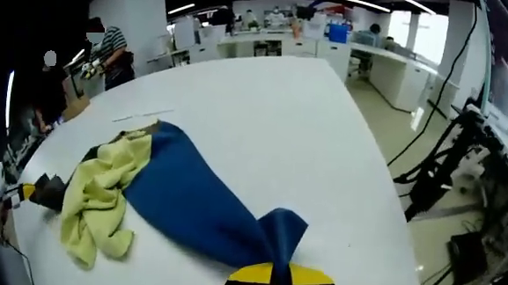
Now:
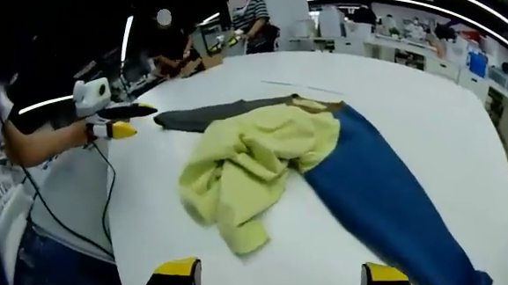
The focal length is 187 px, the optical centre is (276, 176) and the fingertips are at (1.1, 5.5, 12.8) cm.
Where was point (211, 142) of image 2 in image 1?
[69, 200]
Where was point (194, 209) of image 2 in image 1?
[79, 260]
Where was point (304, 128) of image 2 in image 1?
[125, 156]
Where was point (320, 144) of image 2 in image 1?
[137, 166]
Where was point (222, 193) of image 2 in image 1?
[90, 228]
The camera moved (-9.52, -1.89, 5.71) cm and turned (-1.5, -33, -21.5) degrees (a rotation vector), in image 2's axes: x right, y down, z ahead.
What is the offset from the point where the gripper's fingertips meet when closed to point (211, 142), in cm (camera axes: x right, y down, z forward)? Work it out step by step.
Match in image 1: (69, 200)
Lens distortion: too large to triangulate
Estimated depth ~ 23.6 cm
Right of the camera ~ -8.6 cm
Down from the camera ~ -4.6 cm
From the fingertips = (right, down, depth) - fingertips = (-8.6, -4.6, 23.6) - (1.1, 5.5, 12.8) = (-9.7, -10.1, 10.8) cm
Between the fingers? no
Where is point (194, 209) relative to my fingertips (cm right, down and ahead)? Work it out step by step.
Match in image 1: (79, 260)
Lens distortion: too large to triangulate
Estimated depth ~ 22.8 cm
Right of the camera ~ -10.9 cm
Down from the camera ~ 4.4 cm
From the fingertips = (right, down, depth) - fingertips = (-10.9, 4.4, 22.8) - (1.1, 5.5, 12.8) = (-12.0, -1.1, 10.0) cm
Between the fingers? no
